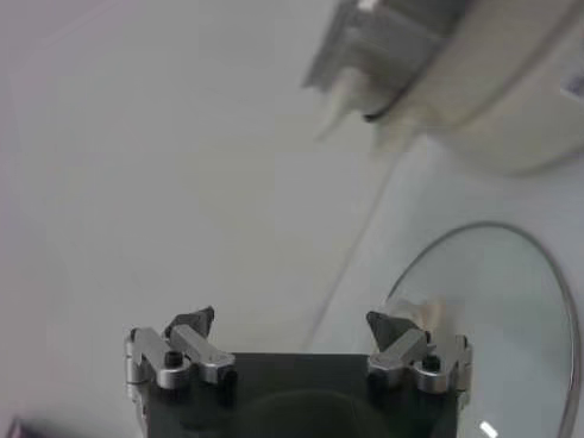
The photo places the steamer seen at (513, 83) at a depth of 10.6 inches.
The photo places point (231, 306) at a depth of 28.5 inches.
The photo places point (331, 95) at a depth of 12.1 inches.
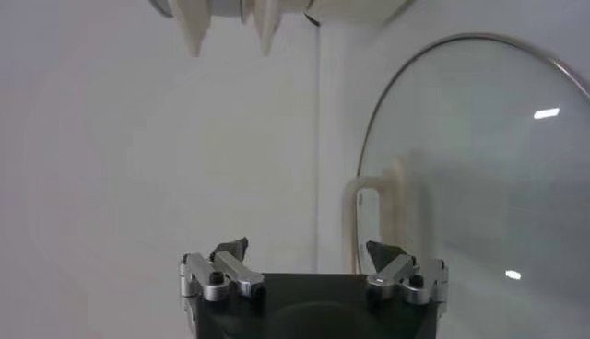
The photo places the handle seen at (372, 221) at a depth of 13.7 inches.
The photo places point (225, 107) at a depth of 22.6 inches.
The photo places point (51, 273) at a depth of 21.8 inches.
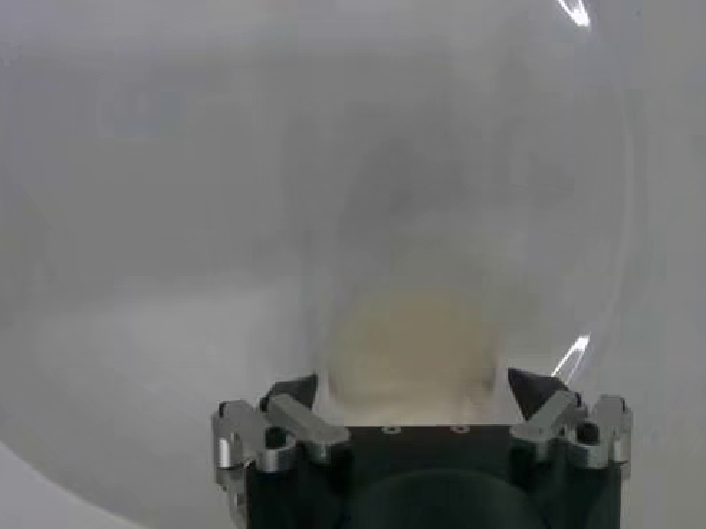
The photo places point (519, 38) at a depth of 8.8 inches.
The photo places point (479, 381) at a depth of 9.2 inches.
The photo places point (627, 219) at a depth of 10.0 inches.
